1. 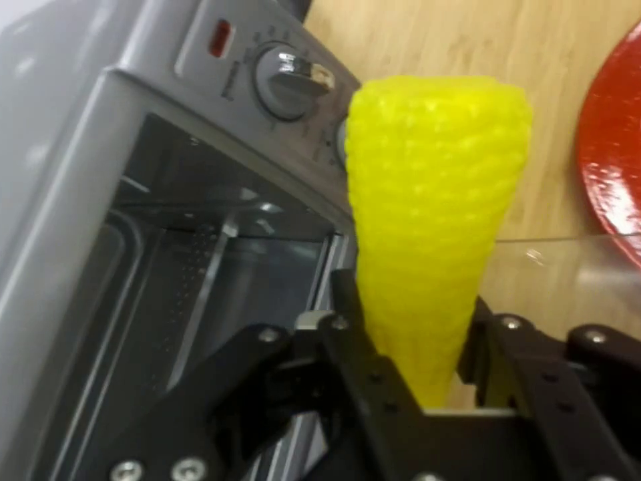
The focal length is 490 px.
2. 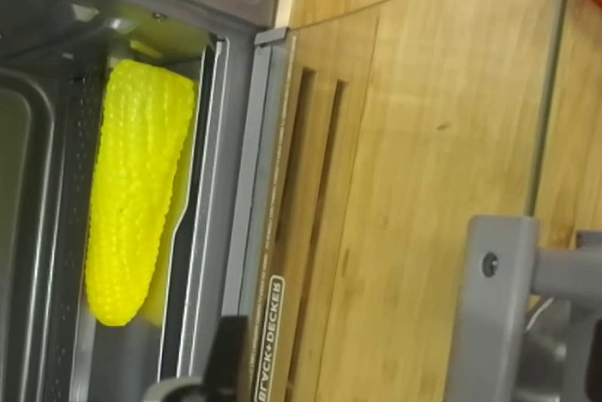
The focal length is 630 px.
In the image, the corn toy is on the left.
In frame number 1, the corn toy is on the right.
